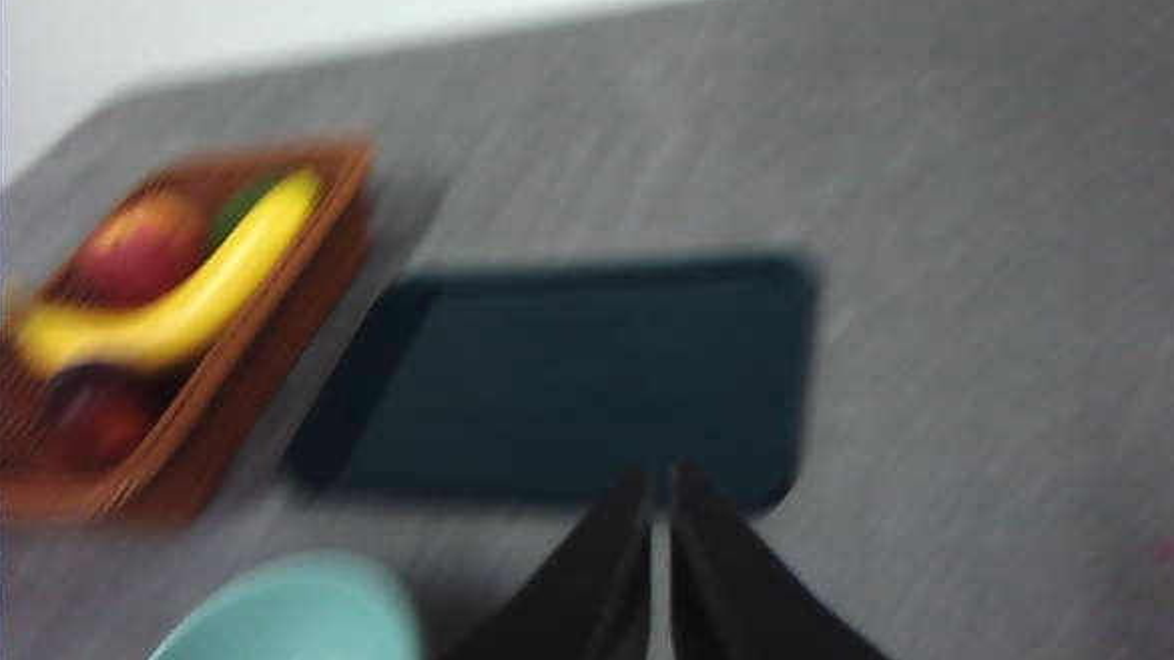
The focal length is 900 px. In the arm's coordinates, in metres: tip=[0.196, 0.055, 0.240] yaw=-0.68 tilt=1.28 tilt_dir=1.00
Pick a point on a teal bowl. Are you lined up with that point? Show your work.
Teal bowl: pixel (269, 650)
Spot straight below the gripper: below the picture
Error right in the picture ≈ -0.219 m
Error up in the picture ≈ 0.103 m
Picture right, in the arm's axes = (cos(yaw), sin(yaw)) = (cos(-0.68), sin(-0.68)) = (0.778, -0.629)
Picture up, in the arm's axes = (-sin(yaw), cos(yaw)) = (0.629, 0.778)
Move = error right × picture right + error up × picture up = -0.219 × (0.778, -0.629) + 0.103 × (0.629, 0.778) = (-0.106, 0.218) m
Target = tip + move = (0.196, 0.055) + (-0.106, 0.218) = (0.090, 0.273) m
Length of the move = √((-0.106)² + 0.218²) = 0.242 m
Lined up (within 0.02 m)? 0.242 ≥ 0.02, so no
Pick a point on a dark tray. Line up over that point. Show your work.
Dark tray: pixel (582, 380)
Spot straight below the gripper: below the picture
Error right in the picture ≈ -0.109 m
Error up in the picture ≈ 0.243 m
Picture right, in the arm's axes = (cos(yaw), sin(yaw)) = (cos(-0.68), sin(-0.68)) = (0.778, -0.629)
Picture up, in the arm's axes = (-sin(yaw), cos(yaw)) = (0.629, 0.778)
Move = error right × picture right + error up × picture up = -0.109 × (0.778, -0.629) + 0.243 × (0.629, 0.778) = (0.068, 0.258) m
Target = tip + move = (0.196, 0.055) + (0.068, 0.258) = (0.264, 0.313) m
Length of the move = √(0.068² + 0.258²) = 0.267 m
Lined up before the move (within 0.02 m)? 0.267 ≥ 0.02, so no
